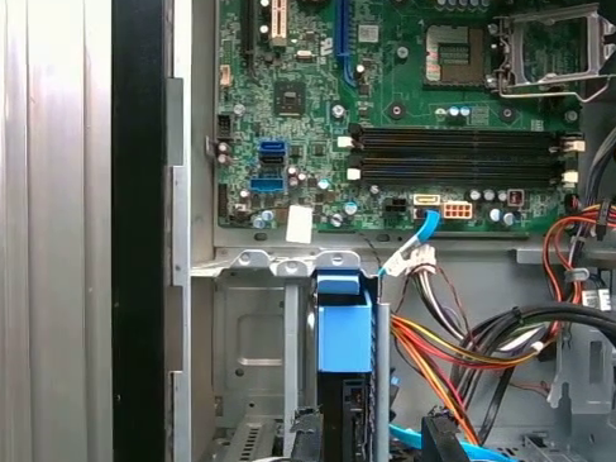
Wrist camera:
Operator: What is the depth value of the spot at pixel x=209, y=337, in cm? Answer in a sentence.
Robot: The camera is 33.8 cm from the spot at pixel x=209, y=337.
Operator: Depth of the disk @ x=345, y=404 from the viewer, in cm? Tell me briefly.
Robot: Around 19.9 cm.
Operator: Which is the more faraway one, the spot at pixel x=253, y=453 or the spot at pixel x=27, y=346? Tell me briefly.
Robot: Farther: the spot at pixel x=27, y=346
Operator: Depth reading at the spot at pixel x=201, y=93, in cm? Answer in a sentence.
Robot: That's 31.1 cm.
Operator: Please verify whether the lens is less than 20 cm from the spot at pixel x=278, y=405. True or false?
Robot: false
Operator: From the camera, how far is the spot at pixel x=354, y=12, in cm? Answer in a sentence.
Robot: The spot at pixel x=354, y=12 sits about 33.8 cm away.
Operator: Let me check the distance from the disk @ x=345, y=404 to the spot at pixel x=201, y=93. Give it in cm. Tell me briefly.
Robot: Roughly 20.6 cm in a straight line.
